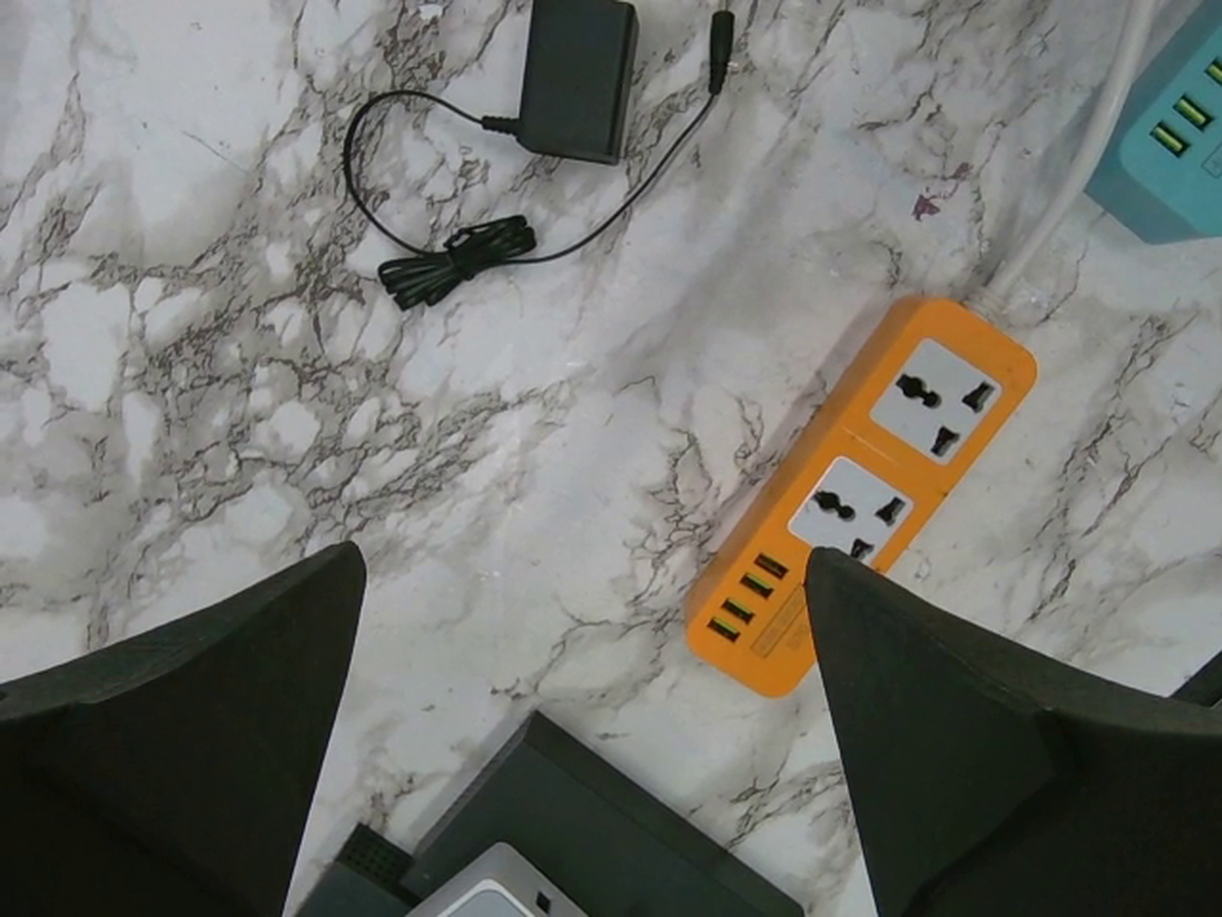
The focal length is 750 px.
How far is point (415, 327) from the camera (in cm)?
30.4
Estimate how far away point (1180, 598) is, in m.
0.297
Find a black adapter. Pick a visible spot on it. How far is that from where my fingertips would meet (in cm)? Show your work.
Where the fingertips would meet: at (583, 562), depth ≈ 14.9 cm
Black adapter: at (583, 39), depth ≈ 24.9 cm
Ahead = object depth - fingertip depth = 24.9 - 14.9 = 10.0 cm
Right of the fingertips ≈ -0.5 cm
Down from the fingertips ≈ -16.2 cm
Straight-line distance = sqrt(ahead^2 + right^2 + down^2) = sqrt(10.0^2 + (-0.5)^2 + (-16.2)^2) = 19.0 cm
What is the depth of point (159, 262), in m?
0.309
